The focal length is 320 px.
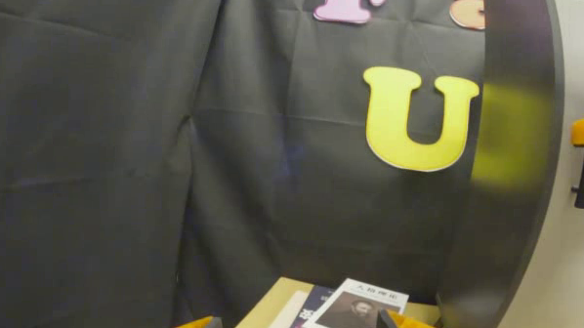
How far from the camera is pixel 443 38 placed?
855mm

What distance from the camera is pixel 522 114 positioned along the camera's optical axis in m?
0.410

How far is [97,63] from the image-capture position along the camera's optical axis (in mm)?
618

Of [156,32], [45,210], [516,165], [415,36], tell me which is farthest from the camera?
[415,36]

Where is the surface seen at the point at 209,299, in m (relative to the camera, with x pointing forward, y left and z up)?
(0.965, 0.291, -0.530)

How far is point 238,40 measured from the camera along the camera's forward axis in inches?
36.95

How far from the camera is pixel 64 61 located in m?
0.539

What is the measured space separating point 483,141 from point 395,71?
407mm

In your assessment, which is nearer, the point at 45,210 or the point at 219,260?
the point at 45,210

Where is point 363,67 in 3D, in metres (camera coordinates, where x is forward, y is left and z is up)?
(0.917, -0.222, 0.343)

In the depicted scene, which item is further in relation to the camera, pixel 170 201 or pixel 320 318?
pixel 170 201

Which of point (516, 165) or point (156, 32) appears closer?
point (516, 165)

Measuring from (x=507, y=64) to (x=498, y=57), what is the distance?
2.49 inches

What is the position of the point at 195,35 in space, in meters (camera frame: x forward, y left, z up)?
(0.887, 0.308, 0.466)

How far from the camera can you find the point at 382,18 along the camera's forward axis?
0.915 meters

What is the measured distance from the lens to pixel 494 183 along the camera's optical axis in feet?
1.659

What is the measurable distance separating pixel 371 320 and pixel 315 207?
439mm

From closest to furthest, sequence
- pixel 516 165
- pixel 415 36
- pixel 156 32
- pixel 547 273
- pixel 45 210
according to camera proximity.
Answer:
pixel 547 273, pixel 516 165, pixel 45 210, pixel 156 32, pixel 415 36

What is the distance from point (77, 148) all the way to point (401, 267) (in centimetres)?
97.7

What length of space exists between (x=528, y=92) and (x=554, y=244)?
0.275 meters

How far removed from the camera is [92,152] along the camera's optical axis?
2.074 ft

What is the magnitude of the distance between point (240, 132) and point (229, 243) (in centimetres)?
39.4

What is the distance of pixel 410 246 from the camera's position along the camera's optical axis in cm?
87.6
